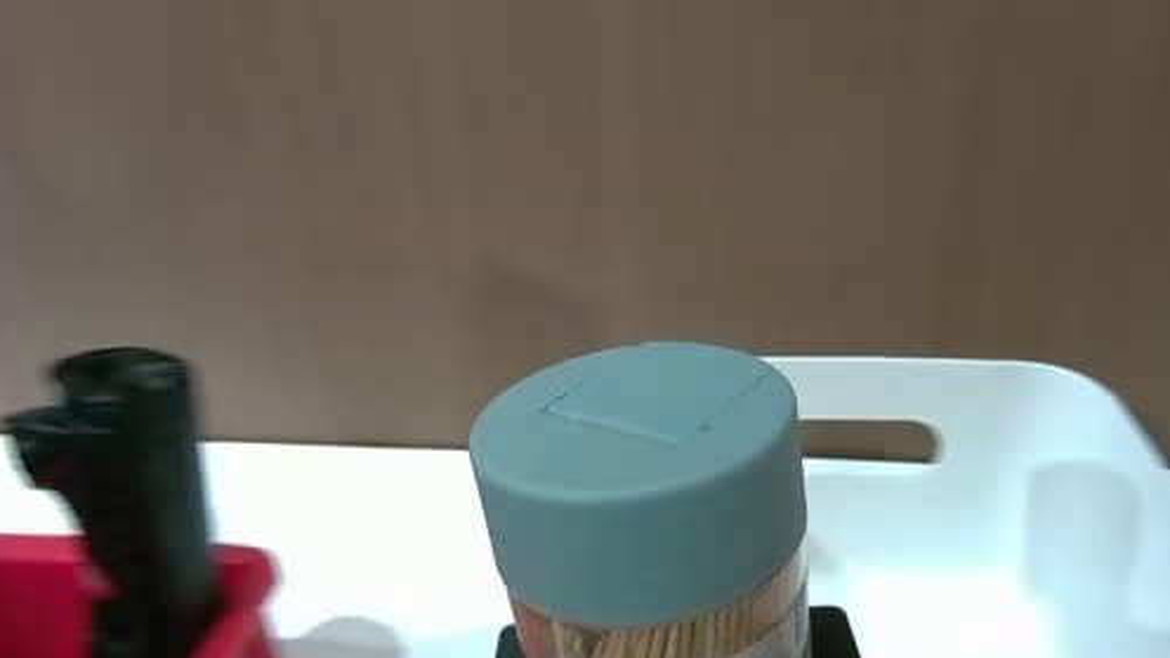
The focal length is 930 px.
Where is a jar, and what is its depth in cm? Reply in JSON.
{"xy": [640, 477], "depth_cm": 10.7}
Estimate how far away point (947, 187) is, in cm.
42.1
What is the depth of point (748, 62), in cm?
40.1
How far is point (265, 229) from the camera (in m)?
0.468
